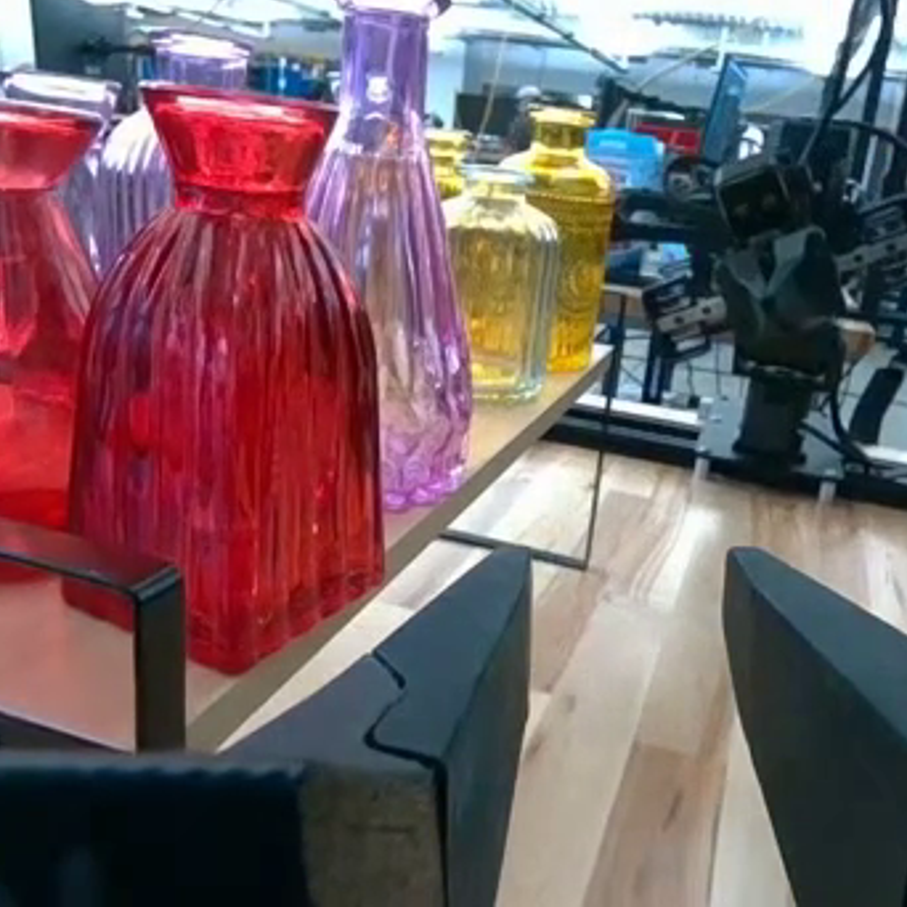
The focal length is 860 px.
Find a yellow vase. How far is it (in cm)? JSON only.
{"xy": [571, 192], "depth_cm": 40.4}
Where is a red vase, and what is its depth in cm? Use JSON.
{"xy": [224, 438], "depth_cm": 16.8}
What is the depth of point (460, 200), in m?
0.359
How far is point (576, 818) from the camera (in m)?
0.343
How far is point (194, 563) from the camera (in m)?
0.170
